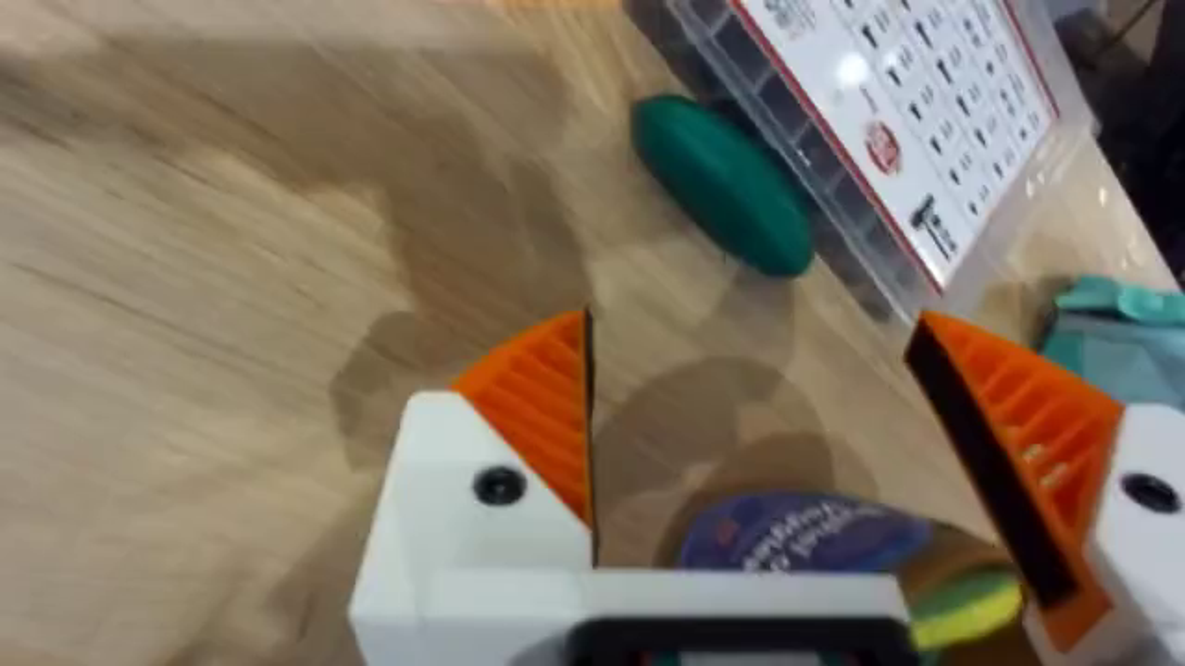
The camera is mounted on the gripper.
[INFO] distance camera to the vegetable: 9.5 inches
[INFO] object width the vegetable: 1.4 inches
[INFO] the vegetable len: 3.6 inches
